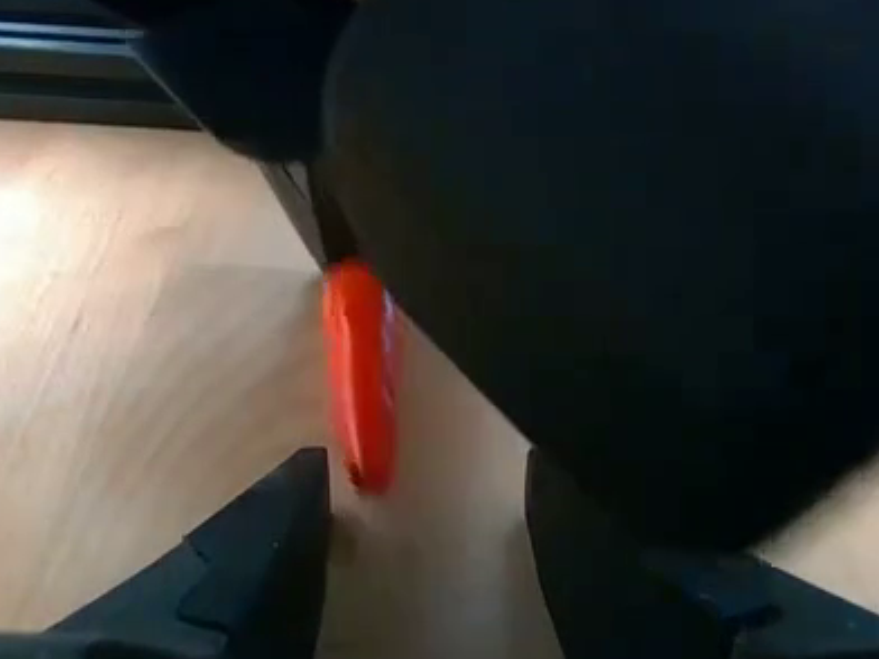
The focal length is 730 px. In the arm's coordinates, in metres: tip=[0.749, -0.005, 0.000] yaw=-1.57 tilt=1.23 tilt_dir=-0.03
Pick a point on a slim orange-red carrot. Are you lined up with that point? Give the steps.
Slim orange-red carrot: pixel (362, 319)
Spot straight below the gripper: (420, 559)
Gap right in the image ≈ -0.011 m
Gap up in the image ≈ 0.033 m
Image right, in the arm's axes = (cos(yaw), sin(yaw)) = (cos(-1.57), sin(-1.57)) = (0.001, -1.000)
Image up, in the arm's axes = (-sin(yaw), cos(yaw)) = (1.000, 0.001)
Move = gap right × image right + gap up × image up = -0.011 × (0.001, -1.000) + 0.033 × (1.000, 0.001) = (0.033, 0.011) m
Goal = tip + move = (0.749, -0.005) + (0.033, 0.011) = (0.782, 0.006) m
Length of the move = √(0.033² + 0.011²) = 0.035 m
Lined up (within 0.02 m)? 0.035 ≥ 0.02, so no
